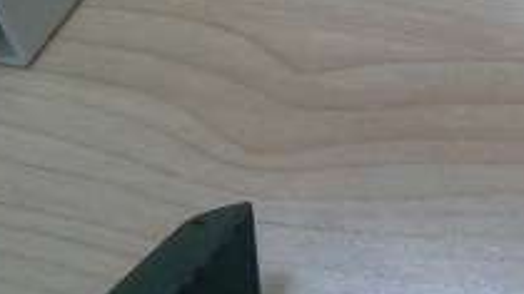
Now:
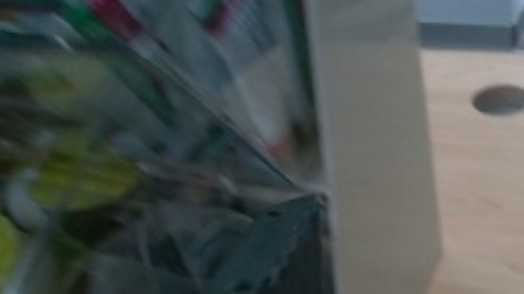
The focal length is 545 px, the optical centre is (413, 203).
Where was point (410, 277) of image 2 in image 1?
out of view
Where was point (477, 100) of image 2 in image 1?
out of view
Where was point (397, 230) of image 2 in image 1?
out of view
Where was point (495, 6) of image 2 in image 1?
out of view
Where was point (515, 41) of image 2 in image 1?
out of view
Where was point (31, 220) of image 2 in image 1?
out of view
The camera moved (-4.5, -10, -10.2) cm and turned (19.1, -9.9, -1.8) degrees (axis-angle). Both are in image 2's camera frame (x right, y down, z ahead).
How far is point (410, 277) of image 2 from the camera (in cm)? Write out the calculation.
Match in image 1: out of view, so can't triangulate
Estimated depth ≈ 28.8 cm
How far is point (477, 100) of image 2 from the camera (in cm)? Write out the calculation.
Match in image 1: out of view, so can't triangulate
Estimated depth ≈ 46.5 cm
